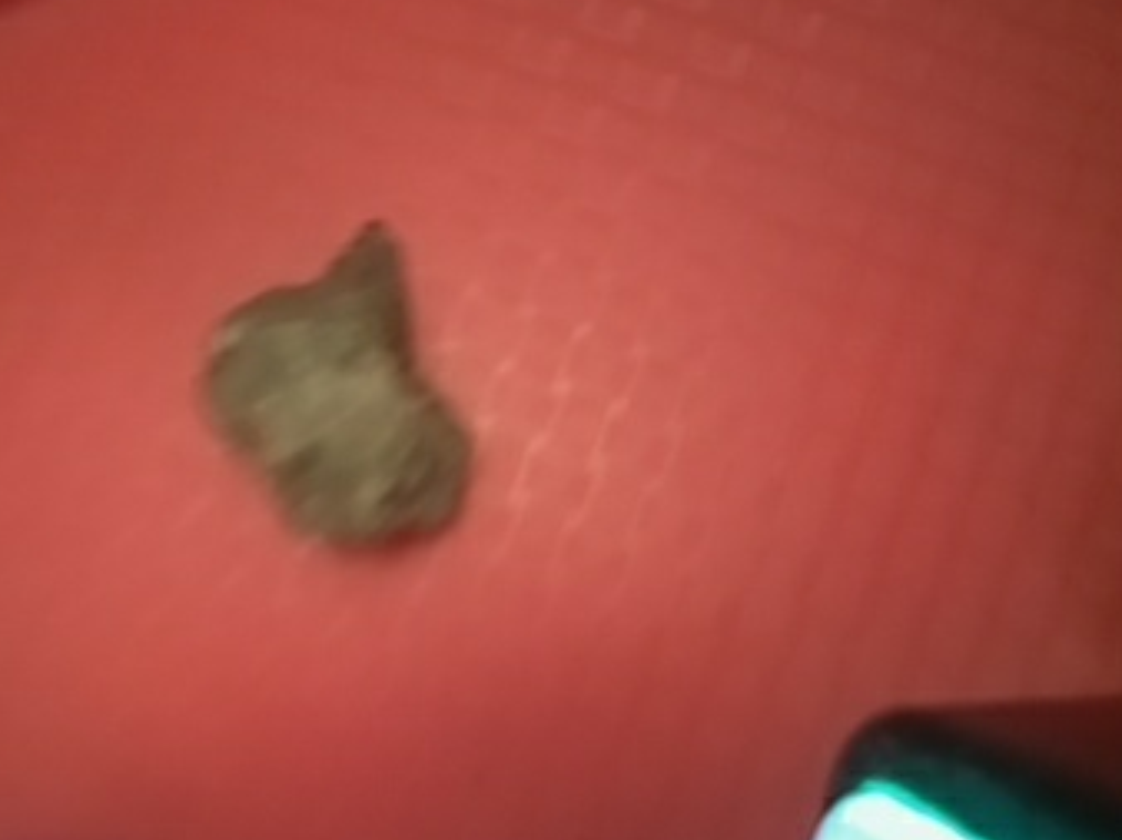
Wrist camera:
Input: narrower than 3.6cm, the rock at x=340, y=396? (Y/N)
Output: Y
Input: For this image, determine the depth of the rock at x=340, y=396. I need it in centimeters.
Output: roughly 12.7cm
